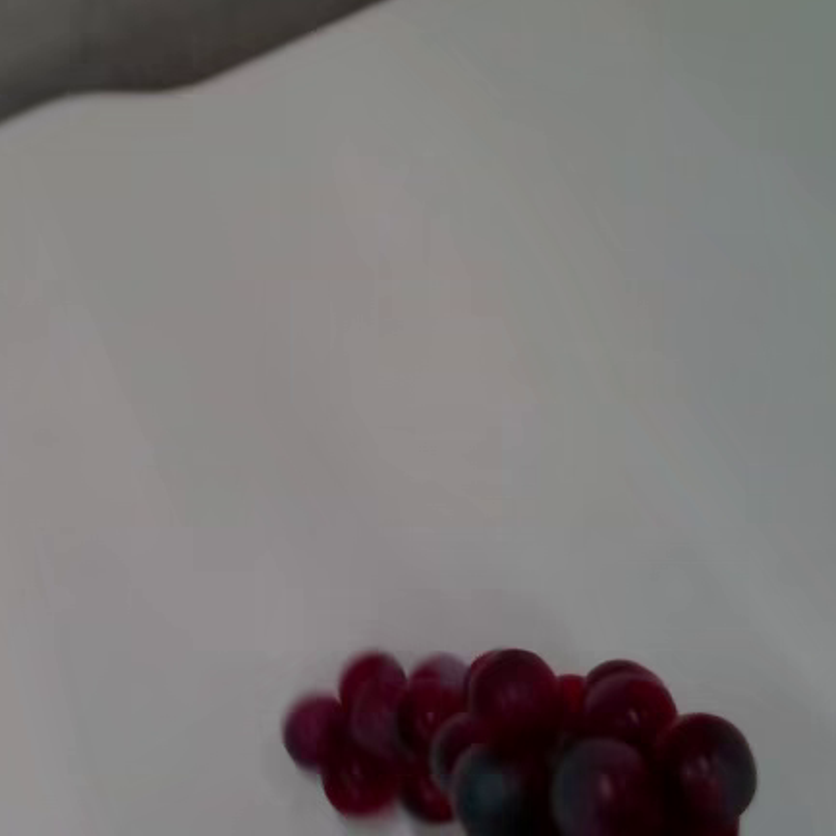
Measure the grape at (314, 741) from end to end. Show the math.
Actual size ≈ 1.7 cm
Opposite edges: (314, 696), (314, 767)
Apparent size = 767 - 696 = 71 px
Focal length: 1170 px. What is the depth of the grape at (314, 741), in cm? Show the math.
Depth = focal length * actual size / apparent size = 1170 * 1.7 / 71 = 28.0 cm
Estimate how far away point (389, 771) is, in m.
0.279
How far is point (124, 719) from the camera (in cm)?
31.1
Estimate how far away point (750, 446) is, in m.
0.324
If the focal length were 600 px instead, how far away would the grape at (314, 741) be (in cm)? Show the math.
Depth = focal length * actual size / apparent size = 600 * 1.7 / 71 = 14.4 cm
